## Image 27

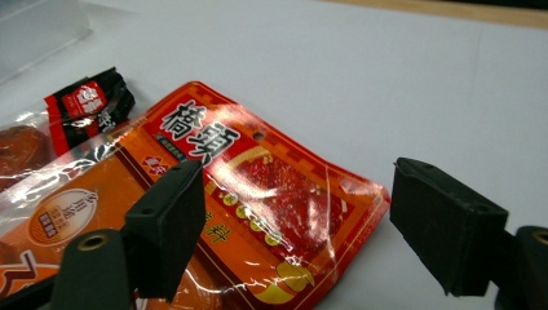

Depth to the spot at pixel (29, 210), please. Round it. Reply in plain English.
16 centimetres, roughly.
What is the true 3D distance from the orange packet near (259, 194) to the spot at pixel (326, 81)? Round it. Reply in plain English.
The distance is about 12 centimetres.
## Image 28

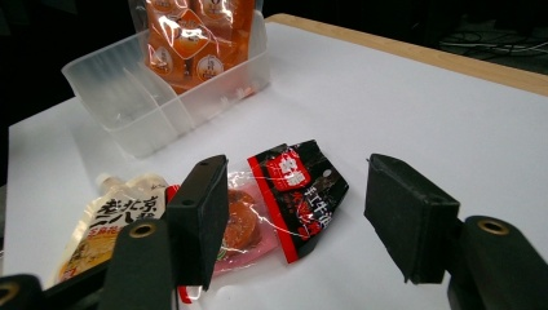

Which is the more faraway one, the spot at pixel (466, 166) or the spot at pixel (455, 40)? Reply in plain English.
The spot at pixel (455, 40) sits farther back.
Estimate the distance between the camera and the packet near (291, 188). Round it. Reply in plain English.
About 24 centimetres.
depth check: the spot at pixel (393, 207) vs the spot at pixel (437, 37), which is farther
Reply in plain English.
The spot at pixel (437, 37) is the more distant one.
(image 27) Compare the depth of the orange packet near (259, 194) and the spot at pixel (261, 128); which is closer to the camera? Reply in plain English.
The orange packet near (259, 194) is closer.
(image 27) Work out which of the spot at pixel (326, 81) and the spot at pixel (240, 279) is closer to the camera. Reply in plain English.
The closer one is the spot at pixel (240, 279).
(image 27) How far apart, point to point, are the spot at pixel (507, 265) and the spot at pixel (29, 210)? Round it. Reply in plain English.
Around 22 centimetres.
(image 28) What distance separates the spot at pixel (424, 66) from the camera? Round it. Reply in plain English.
The spot at pixel (424, 66) sits about 36 centimetres away.
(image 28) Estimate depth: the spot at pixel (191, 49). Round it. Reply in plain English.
Estimated at 36 centimetres.
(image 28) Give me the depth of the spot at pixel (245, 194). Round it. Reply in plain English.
Somewhere near 24 centimetres.
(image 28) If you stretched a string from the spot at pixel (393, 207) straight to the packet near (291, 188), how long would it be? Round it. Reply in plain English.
Best guess: 17 centimetres.
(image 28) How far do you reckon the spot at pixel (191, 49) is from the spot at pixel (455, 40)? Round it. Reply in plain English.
They're about 182 centimetres apart.
